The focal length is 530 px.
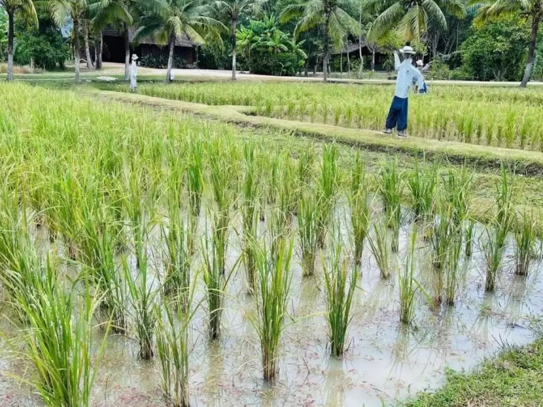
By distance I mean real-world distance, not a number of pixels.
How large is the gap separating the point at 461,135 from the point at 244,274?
215 inches

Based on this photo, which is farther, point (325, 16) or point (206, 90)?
point (325, 16)

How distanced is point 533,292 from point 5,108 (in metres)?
6.94

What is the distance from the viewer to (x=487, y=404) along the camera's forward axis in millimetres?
1958

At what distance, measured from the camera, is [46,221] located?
3390mm

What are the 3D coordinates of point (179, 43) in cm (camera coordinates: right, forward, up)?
(-514, 2967, 896)

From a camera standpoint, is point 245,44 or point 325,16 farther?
point 245,44

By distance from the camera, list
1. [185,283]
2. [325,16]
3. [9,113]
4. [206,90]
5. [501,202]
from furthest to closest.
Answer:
1. [325,16]
2. [206,90]
3. [9,113]
4. [501,202]
5. [185,283]

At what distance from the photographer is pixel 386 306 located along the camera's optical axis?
2789 millimetres

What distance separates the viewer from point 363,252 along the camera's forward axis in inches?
135

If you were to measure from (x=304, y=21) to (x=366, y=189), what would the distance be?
61.2 ft

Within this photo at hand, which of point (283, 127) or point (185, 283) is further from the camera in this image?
point (283, 127)

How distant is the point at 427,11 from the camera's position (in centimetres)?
1836

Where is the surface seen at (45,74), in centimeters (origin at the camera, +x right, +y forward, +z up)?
(-996, 2327, 569)

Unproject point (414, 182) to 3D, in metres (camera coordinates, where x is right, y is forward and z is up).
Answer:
(0.97, 3.67, 0.14)

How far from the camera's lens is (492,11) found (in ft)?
54.3

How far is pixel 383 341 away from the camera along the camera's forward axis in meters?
2.45

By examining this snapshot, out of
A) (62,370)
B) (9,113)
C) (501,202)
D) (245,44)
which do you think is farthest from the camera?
(245,44)

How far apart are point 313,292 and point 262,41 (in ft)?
82.4

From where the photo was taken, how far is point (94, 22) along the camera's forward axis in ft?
63.8

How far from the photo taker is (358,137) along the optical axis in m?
6.96

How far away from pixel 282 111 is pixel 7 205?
8.19 metres

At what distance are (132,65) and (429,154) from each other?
11416mm
